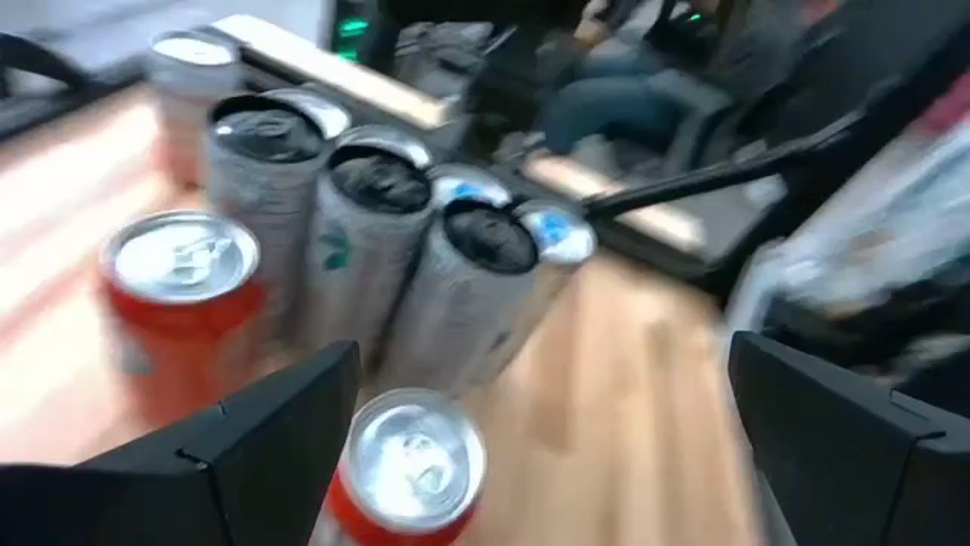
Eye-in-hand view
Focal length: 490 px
To slide the lid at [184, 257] away from the centre of the photo, which side of it should I push, right or left? -> right
If this photo were rotated a quarter turn clockwise, which part would the lid end up in, bottom or top? -> top
